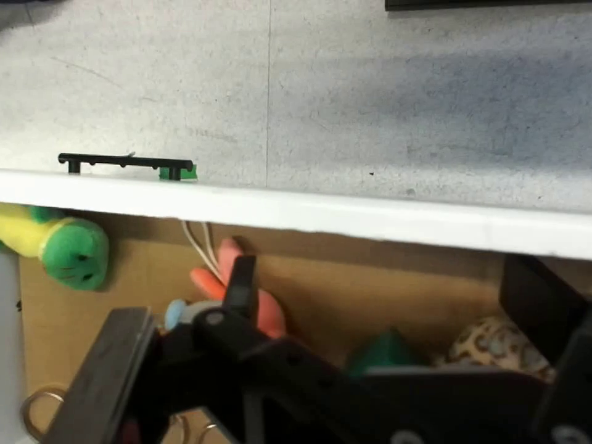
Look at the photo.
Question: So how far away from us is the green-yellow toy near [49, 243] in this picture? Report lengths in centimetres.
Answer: ~22.7 cm

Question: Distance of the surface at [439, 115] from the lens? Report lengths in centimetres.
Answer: ~64.3 cm

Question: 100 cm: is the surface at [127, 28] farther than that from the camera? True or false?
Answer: false

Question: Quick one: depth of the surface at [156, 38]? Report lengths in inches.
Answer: ~31.1 in

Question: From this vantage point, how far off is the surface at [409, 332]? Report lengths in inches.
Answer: ~8.1 in

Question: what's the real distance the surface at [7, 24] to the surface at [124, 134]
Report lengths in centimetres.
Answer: ~33.5 cm

